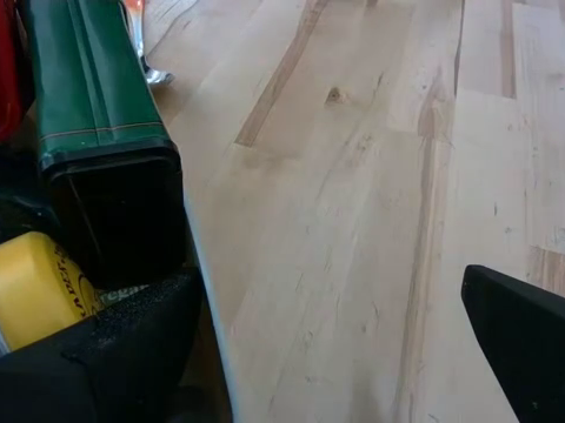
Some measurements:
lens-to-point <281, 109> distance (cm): 25.3
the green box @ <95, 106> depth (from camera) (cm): 8.3
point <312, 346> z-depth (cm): 16.5
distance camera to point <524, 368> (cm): 7.9
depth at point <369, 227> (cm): 20.1
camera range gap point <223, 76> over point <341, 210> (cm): 6.6
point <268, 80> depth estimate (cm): 27.2
